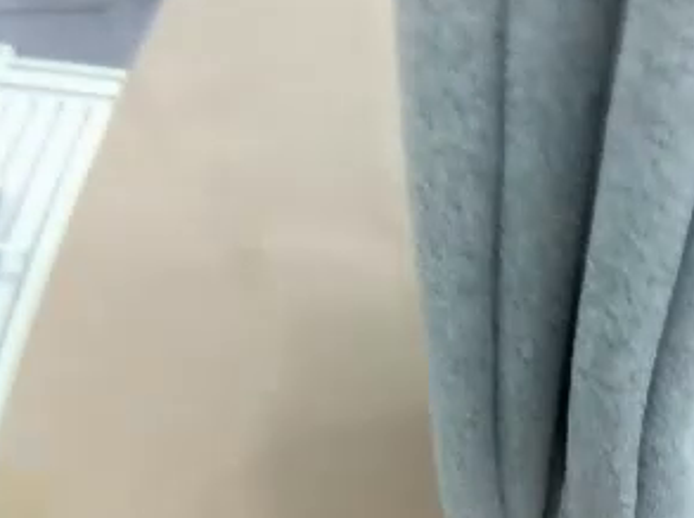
> Which object, point (x=306, y=360) or point (x=202, y=57), has more distance to the camera?
Between point (x=306, y=360) and point (x=202, y=57), the object deeper in the scene is point (x=202, y=57).
> Determine the distance from point (x=93, y=183) to point (x=143, y=419).
The straight-line distance between point (x=93, y=183) and point (x=143, y=419) is 0.191 m.
> What's the camera depth reading for point (x=93, y=183)?
The camera is separated from point (x=93, y=183) by 0.589 m.
> Estimate the distance from the camera to point (x=143, y=419).
The camera sees point (x=143, y=419) at a depth of 0.482 m.
> Find out if point (x=290, y=436) is farther than 1 m from the camera
True or false?
false
> Distance of point (x=95, y=15) from the lens?
From the look of it, point (x=95, y=15) is 2.090 m from the camera.
> What depth would a depth sensor at the camera report for point (x=98, y=301)?
Point (x=98, y=301) has a depth from the camera of 0.528 m.
